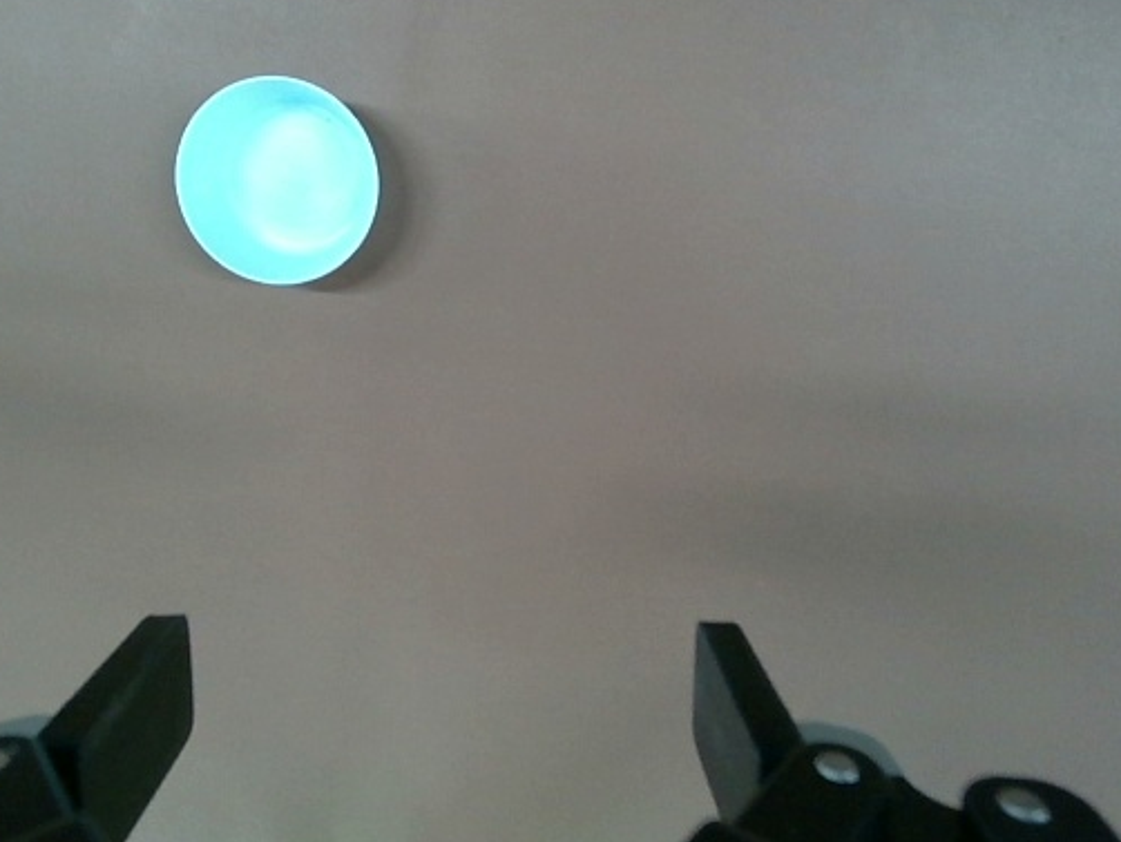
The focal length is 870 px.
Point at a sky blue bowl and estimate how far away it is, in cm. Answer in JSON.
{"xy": [275, 166], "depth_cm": 53.4}
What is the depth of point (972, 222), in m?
0.524
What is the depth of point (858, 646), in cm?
57.7
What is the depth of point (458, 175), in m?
0.534
